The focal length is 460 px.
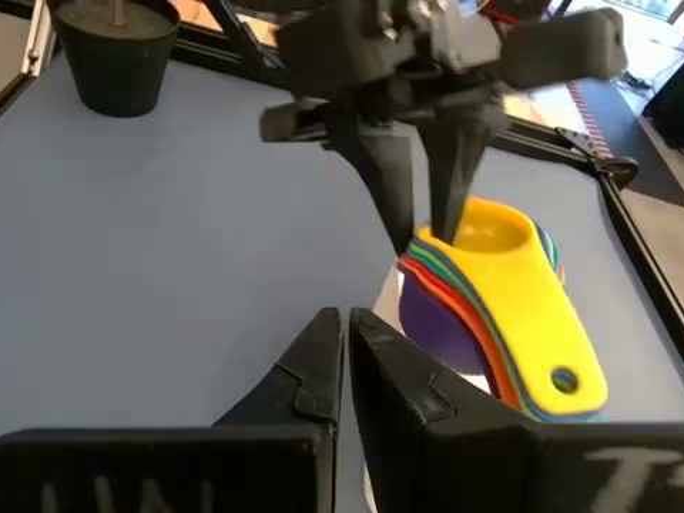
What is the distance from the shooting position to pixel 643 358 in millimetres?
486

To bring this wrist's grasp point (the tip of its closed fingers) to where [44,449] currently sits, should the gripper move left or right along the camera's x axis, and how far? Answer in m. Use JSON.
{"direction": "left", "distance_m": 0.024}

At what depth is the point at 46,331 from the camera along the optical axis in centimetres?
31.2

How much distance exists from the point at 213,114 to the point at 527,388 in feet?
1.551

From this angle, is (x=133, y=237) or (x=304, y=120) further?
(x=133, y=237)

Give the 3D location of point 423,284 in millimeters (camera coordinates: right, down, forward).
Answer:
(41, 14, 243)

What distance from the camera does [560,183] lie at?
2.215 ft

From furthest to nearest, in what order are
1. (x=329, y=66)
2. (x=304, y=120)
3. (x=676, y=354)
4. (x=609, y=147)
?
(x=609, y=147)
(x=676, y=354)
(x=304, y=120)
(x=329, y=66)

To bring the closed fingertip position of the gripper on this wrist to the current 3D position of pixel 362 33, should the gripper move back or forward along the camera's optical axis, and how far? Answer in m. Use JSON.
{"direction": "forward", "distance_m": 0.073}

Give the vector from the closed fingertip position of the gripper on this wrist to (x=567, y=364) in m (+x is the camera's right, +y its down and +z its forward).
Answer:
(0.084, 0.022, 0.075)

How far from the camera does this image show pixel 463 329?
22.9cm

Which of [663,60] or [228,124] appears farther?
[663,60]

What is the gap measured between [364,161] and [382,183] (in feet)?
0.052

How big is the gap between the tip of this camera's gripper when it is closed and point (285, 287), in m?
0.299

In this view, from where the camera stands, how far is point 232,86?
1.945ft

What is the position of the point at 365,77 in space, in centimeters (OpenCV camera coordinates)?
(0.9, -7.2, 19.1)

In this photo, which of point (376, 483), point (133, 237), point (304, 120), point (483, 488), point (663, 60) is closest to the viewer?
point (483, 488)

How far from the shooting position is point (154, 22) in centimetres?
45.9

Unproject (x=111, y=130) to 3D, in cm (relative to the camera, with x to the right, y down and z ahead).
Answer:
(-24.0, -13.2, 46.8)

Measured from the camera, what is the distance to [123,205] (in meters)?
0.406

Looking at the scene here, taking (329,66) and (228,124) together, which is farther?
(228,124)

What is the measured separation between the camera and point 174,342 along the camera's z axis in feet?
1.106

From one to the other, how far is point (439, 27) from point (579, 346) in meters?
0.150

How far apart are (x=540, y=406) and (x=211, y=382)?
226 mm

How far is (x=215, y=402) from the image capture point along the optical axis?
1.044ft

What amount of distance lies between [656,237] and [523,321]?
2.879 meters

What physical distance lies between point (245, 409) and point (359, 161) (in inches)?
8.06
